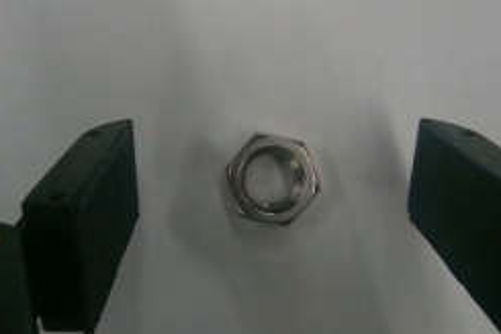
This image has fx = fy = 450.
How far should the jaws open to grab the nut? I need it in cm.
2.1
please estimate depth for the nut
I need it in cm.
10.6
